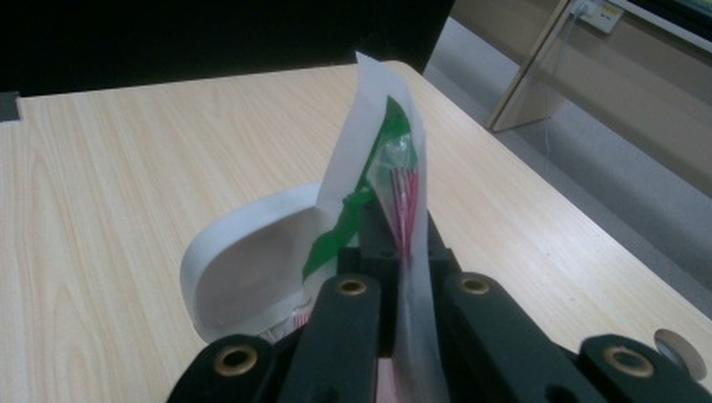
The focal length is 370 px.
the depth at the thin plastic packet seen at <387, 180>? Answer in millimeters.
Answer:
Around 93 mm.
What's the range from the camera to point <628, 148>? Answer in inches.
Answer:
Around 79.1 in.
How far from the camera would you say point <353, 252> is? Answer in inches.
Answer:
Around 3.4 in.
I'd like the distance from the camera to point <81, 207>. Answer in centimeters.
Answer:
Around 30.6 cm.
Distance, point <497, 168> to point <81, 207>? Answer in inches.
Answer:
Around 18.3 in.
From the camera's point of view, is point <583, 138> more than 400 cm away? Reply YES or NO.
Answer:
NO.
